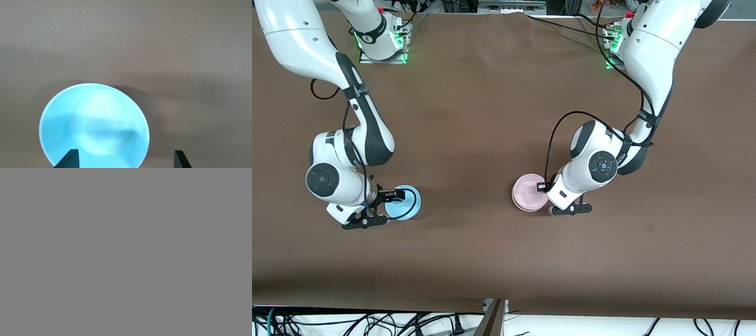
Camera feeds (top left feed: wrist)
end effector to the blue bowl at 94,133 axial - 6.0 cm
the blue bowl at 94,133 left-right offset - 4.9 cm left
